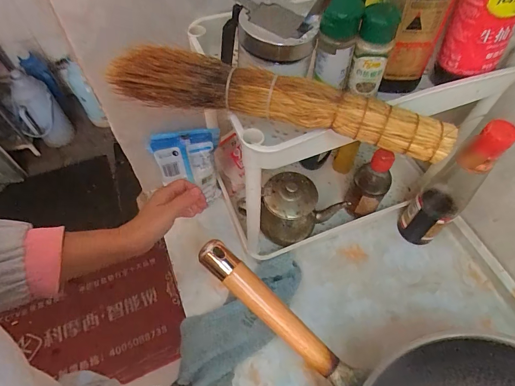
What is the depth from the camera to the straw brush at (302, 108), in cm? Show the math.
Edge pixels: (109, 63), (456, 136)
Actual size across the view ~ 31.6 cm
Apparent size = sqrt((456 - 109)**2 + (136 - 63)**2) = 355 px
Focal length ~ 330 px
Depth = focal length * actual size / apparent size = 330 * 31.6 / 355 = 29.4 cm
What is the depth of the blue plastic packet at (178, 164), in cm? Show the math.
Edge pixels: (208, 128), (208, 204)
Actual size across the view ~ 12.9 cm
Apparent size = 204 - 128 = 76 px
Depth = focal length * actual size / apparent size = 330 * 12.9 / 76 = 56.0 cm
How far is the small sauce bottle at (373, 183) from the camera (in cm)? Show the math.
Edge pixels: (390, 151), (351, 215)
Actual size across the view ~ 12.4 cm
Apparent size = sqrt((390 - 351)**2 + (215 - 151)**2) = 75 px
Depth = focal length * actual size / apparent size = 330 * 12.4 / 75 = 54.6 cm
